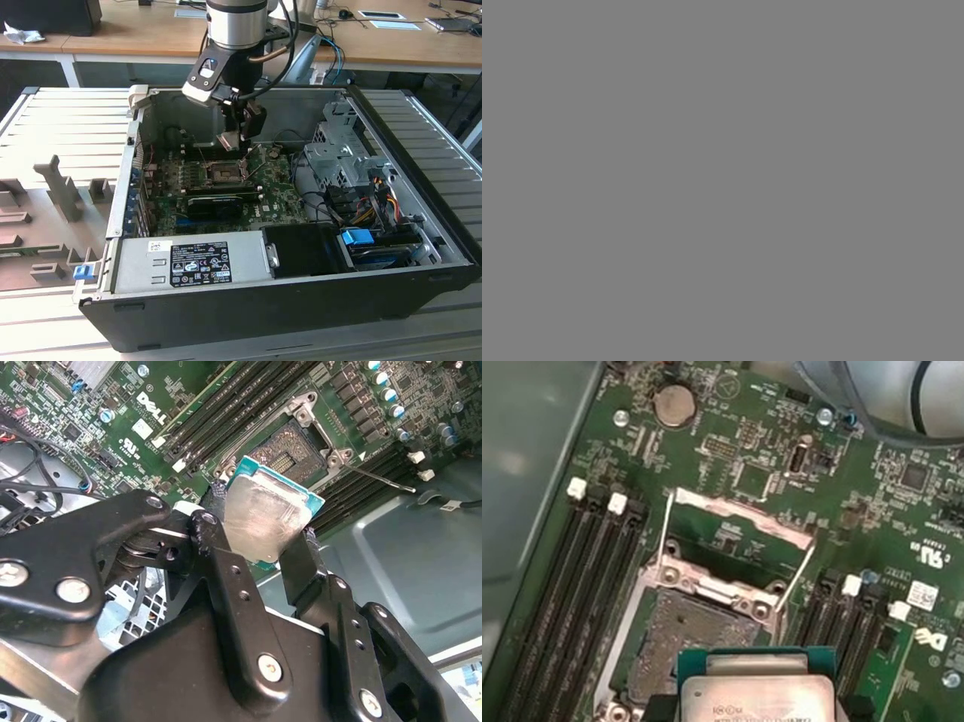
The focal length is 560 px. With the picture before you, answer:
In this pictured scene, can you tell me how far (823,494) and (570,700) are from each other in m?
0.157

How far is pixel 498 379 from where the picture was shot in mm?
186

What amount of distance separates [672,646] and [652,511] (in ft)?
0.216

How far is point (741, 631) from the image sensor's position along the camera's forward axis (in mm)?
271

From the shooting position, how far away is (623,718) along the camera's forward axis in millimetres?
269

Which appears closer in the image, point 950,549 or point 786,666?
point 786,666

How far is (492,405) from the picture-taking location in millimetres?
189

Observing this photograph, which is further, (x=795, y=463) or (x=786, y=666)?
(x=795, y=463)

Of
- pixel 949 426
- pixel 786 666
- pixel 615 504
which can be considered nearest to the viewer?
pixel 786 666

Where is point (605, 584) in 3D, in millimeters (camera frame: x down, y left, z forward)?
(21, 57, 275)

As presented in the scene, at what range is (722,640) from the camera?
271 millimetres

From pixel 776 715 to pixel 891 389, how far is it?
0.194m

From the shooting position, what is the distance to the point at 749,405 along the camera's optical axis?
27.4cm

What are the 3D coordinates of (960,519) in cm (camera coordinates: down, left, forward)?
(-1.1, -11.6, 27.1)

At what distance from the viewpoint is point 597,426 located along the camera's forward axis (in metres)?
0.276

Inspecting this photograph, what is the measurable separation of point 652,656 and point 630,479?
0.086 m

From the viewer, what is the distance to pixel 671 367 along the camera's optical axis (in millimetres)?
274

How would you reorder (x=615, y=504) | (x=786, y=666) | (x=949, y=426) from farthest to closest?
(x=949, y=426) > (x=615, y=504) > (x=786, y=666)

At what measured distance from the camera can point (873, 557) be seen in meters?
0.273

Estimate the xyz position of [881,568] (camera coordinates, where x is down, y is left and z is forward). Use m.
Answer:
(0.013, -0.077, 0.273)

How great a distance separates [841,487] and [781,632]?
0.250 ft

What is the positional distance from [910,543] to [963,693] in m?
0.076
